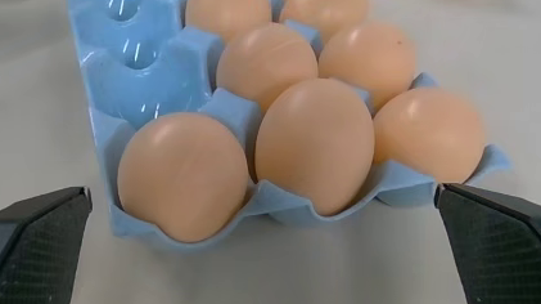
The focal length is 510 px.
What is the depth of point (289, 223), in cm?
17.6
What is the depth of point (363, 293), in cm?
16.2
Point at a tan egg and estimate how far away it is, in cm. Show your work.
Position in the image: (184, 179)
Edge pixels: (130, 143), (241, 205)
Apparent span = √((241 - 130)² + (205 - 143)²) = 127 px
Real span ≈ 3.9 cm
Depth = focal length × real span / apparent span = 510 × 3.9 / 127 = 15.7 cm
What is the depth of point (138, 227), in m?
0.14
